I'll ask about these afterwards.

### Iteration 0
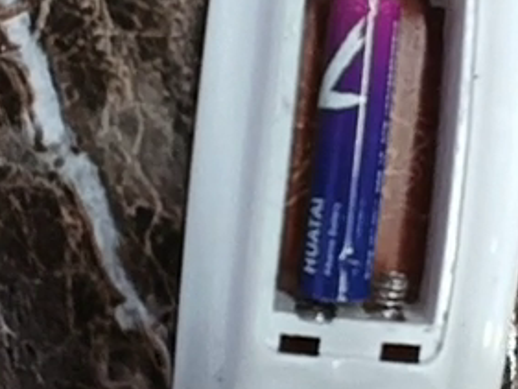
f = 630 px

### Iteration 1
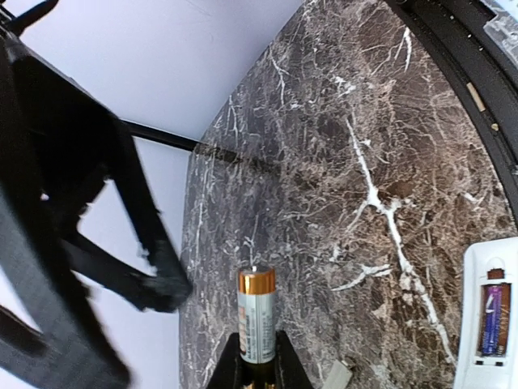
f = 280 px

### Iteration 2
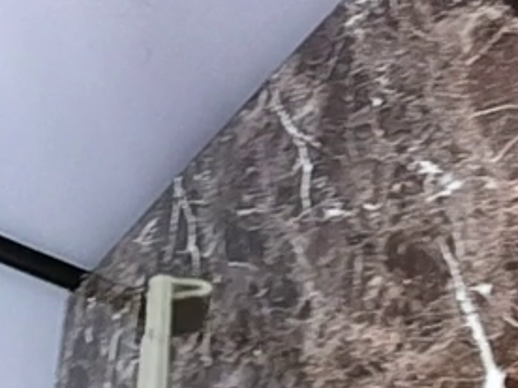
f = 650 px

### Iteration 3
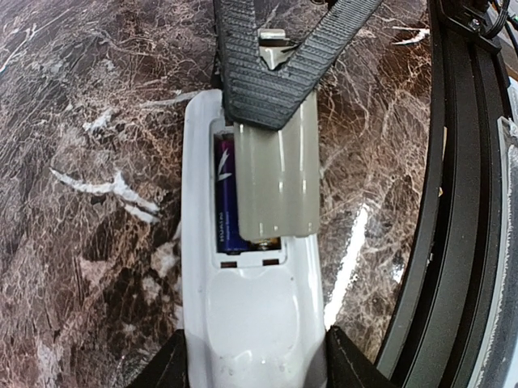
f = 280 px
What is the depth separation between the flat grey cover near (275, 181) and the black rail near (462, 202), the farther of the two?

4.2 centimetres

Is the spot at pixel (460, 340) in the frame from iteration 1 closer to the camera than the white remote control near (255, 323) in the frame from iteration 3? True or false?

False

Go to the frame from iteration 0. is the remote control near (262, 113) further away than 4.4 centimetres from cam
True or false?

True

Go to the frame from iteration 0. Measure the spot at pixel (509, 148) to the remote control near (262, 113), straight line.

3.4 centimetres

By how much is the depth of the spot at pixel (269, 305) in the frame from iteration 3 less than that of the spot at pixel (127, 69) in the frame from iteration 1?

57.3 centimetres

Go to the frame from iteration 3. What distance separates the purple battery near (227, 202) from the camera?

9.6 centimetres

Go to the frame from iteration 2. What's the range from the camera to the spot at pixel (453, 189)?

39.9 centimetres

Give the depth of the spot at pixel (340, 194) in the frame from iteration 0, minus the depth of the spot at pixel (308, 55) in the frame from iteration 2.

-54.5 centimetres

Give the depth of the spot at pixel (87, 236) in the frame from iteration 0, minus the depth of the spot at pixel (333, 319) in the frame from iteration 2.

-33.1 centimetres

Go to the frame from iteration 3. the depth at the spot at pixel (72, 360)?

9.0 centimetres

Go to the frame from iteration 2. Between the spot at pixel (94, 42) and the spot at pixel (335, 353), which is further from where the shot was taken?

The spot at pixel (94, 42)

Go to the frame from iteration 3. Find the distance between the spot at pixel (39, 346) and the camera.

9.1 centimetres

